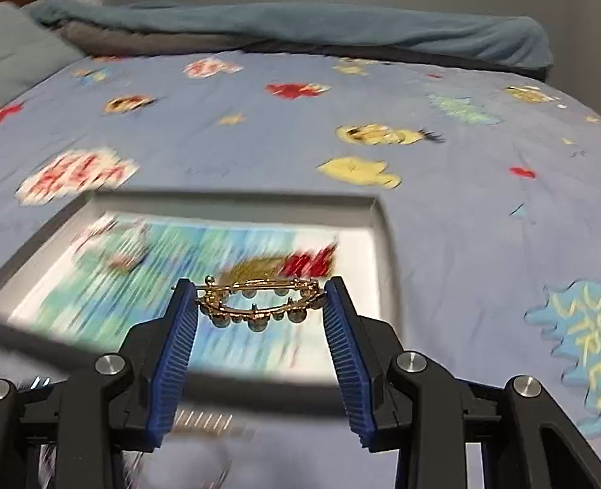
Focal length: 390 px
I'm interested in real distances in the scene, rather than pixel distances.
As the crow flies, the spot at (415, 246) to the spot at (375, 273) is 6 centimeters.
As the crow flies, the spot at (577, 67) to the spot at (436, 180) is 240 centimeters.
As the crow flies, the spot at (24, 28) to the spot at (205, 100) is 82 centimeters.
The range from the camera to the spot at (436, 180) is 44 centimeters.
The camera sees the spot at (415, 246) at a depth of 33 centimeters.
